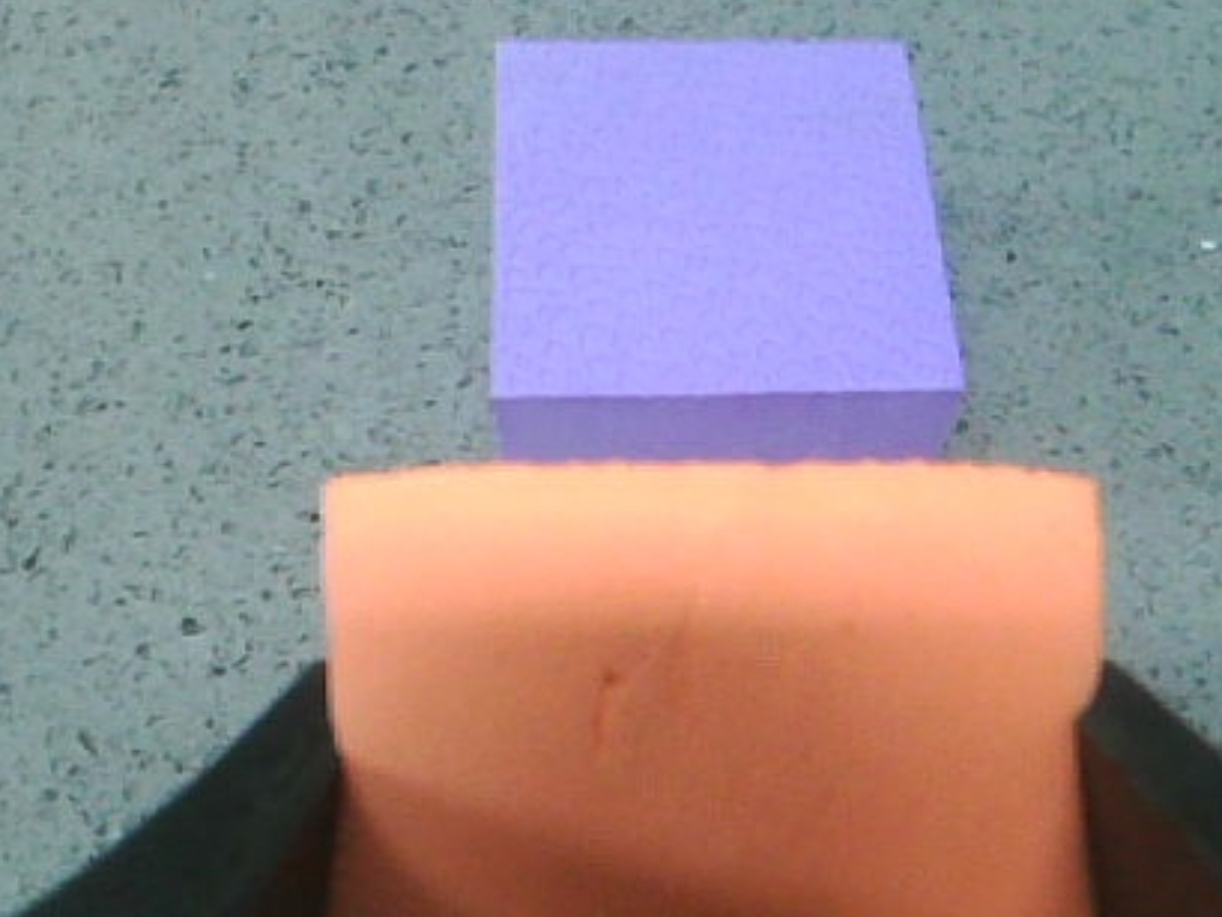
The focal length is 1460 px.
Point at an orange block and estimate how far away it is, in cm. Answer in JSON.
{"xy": [712, 876], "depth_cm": 9.9}
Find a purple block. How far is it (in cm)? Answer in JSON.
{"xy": [718, 240], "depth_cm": 19.6}
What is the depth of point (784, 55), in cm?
21.4
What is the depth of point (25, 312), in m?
0.254
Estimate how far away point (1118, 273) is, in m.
0.272
